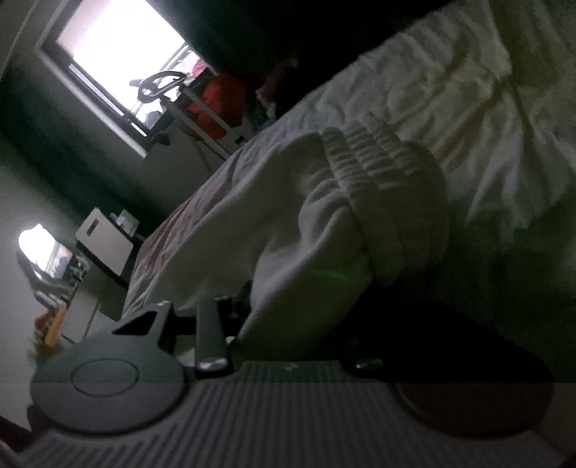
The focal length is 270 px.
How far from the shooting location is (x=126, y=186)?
1.673 meters

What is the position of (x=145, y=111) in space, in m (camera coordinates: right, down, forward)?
(-1.050, -0.827, 1.572)

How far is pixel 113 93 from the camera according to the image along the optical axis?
142.2 centimetres

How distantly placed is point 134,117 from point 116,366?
2.021 meters

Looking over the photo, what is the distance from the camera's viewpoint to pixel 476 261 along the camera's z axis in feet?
0.503

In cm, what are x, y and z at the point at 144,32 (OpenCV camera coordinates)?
(-99.1, -129.7, 121.9)

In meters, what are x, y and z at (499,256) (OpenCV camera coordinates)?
(0.139, 0.020, 0.140)

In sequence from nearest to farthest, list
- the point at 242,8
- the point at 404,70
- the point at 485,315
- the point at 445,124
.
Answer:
the point at 485,315 → the point at 445,124 → the point at 404,70 → the point at 242,8

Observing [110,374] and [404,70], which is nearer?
[110,374]

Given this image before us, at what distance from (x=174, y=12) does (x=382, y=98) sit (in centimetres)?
138.3

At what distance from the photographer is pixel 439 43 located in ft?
1.102

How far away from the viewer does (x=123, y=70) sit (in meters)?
1.350

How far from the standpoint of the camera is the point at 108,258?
119.5cm

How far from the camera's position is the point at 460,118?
0.234m

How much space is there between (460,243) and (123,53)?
2089 mm

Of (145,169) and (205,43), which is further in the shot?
(145,169)

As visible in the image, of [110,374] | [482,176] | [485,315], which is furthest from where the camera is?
[482,176]

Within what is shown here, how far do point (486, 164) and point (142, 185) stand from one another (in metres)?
1.989

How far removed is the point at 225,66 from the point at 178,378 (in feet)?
4.881

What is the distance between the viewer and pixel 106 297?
1193mm

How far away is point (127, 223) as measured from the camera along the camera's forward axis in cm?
158.5

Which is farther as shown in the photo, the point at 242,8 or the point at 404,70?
the point at 242,8

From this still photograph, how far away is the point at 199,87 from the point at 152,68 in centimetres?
68.5
